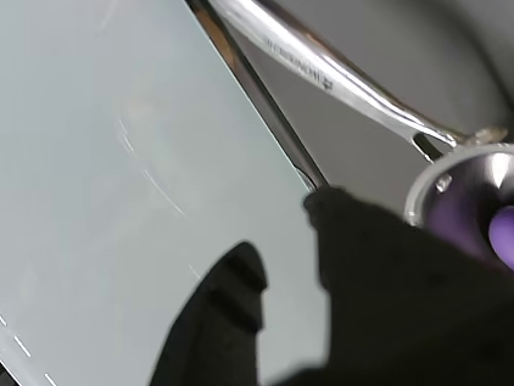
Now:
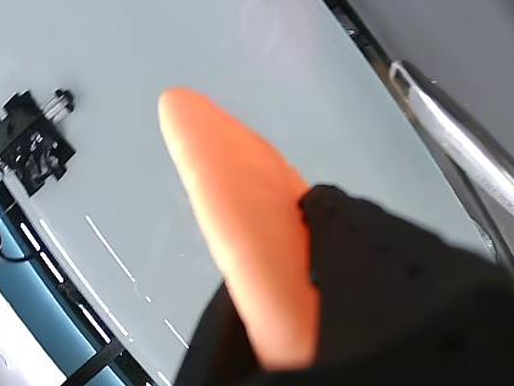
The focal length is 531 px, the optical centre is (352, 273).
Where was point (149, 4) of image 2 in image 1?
out of view
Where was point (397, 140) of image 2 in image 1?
[215, 86]
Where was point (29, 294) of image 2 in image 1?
out of view
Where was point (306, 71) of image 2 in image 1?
[132, 24]
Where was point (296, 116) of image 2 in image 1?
[119, 63]
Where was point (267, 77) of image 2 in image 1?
[96, 29]
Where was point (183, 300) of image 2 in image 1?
[5, 240]
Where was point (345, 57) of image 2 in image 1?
[169, 12]
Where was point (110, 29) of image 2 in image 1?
out of view
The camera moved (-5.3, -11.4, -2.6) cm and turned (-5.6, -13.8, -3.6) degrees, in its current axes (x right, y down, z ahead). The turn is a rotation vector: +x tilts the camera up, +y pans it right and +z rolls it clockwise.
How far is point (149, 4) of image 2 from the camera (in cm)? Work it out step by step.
Same point in image 1: out of view, so can't triangulate
Depth ≈ 41.6 cm
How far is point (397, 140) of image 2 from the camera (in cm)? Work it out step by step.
Same point in image 1: (215, 86)
Lens distortion: too large to triangulate
Depth ≈ 53.3 cm
